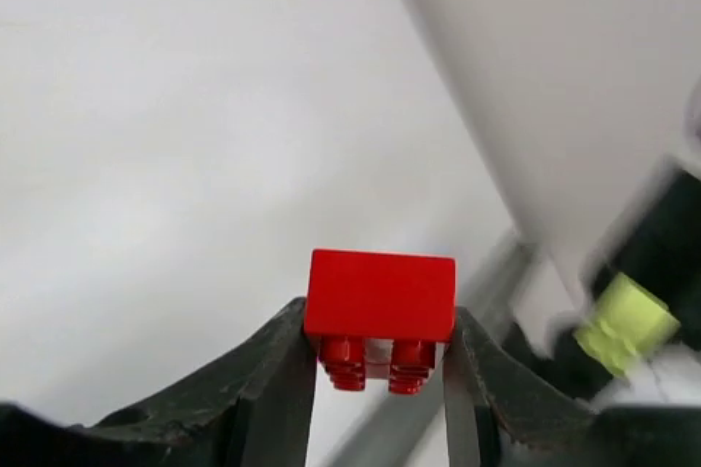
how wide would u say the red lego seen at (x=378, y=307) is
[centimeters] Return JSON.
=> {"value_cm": 3.2}
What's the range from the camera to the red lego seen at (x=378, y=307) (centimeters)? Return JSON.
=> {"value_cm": 12.4}
